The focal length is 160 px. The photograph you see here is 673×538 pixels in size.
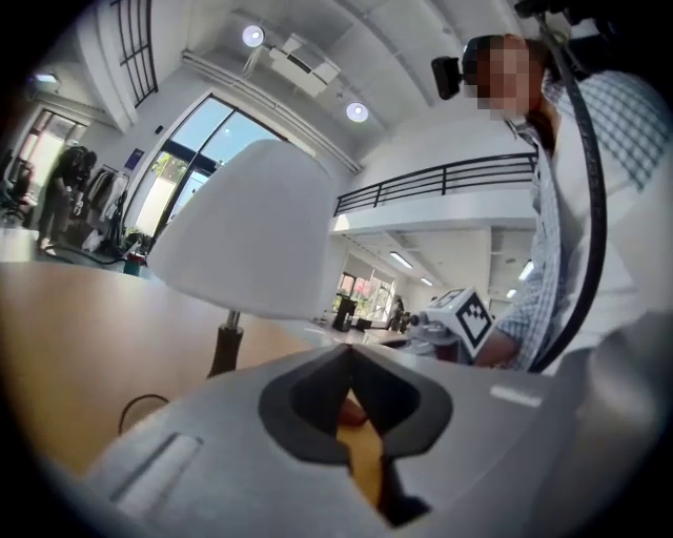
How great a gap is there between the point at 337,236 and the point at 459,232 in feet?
10.283

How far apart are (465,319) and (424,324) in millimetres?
58

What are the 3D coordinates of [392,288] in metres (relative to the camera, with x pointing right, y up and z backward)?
(2.137, -0.917, -6.674)

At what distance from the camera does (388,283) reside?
663.1 centimetres

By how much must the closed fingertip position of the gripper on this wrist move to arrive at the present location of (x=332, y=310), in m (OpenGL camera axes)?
(-0.326, -1.247, -4.548)

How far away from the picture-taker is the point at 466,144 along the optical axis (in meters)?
2.127

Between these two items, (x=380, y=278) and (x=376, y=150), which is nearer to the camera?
(x=376, y=150)

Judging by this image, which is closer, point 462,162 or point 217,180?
point 217,180

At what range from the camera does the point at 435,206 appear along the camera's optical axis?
214.1 cm

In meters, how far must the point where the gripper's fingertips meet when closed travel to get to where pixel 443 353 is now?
0.127

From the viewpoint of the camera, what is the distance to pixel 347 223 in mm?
3541

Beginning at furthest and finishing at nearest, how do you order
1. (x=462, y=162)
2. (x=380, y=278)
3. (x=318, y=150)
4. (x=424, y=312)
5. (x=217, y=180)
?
1. (x=380, y=278)
2. (x=318, y=150)
3. (x=462, y=162)
4. (x=424, y=312)
5. (x=217, y=180)

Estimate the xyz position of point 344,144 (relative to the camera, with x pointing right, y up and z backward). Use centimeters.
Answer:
(2.8, 382.4, -420.2)

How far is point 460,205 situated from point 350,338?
3.673 meters

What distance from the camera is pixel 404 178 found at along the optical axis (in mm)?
2902

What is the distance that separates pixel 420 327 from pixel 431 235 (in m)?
3.464

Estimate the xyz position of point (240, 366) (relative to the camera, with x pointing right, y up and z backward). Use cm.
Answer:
(-21.7, -20.9, -26.8)

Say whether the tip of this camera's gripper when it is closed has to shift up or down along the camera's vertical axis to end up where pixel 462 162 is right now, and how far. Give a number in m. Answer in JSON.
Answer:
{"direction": "up", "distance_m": 1.893}

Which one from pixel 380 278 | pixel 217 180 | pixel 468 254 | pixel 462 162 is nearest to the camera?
pixel 217 180

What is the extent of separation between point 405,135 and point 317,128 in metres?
2.384

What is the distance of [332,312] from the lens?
15.308 feet

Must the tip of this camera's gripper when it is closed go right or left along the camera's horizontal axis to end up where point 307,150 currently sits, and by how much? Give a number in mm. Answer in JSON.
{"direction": "left", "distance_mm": 1012}

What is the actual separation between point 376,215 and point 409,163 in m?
1.567

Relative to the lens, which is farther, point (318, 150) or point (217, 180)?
point (318, 150)

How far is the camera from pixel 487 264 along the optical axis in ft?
8.812

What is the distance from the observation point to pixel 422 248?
12.103ft

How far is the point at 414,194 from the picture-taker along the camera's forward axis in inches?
105.34
